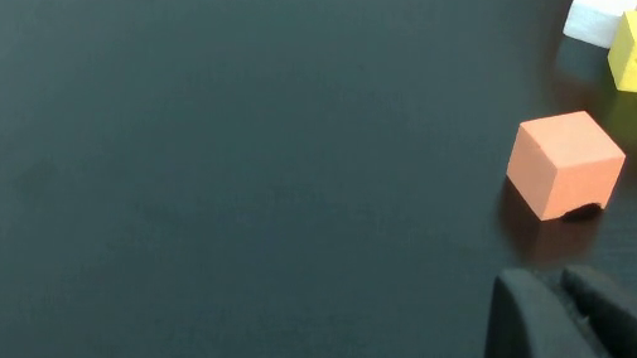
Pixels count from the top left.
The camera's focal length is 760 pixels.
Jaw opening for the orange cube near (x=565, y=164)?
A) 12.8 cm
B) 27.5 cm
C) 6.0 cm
C
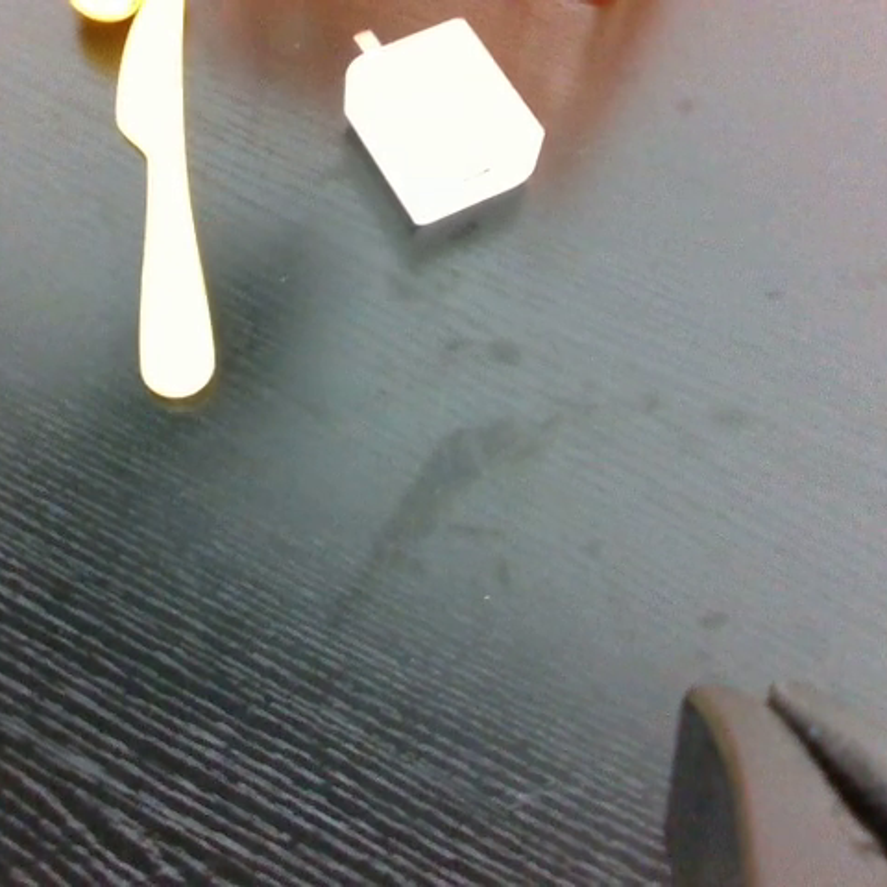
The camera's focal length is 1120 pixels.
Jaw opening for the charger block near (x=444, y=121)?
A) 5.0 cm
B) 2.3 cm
A
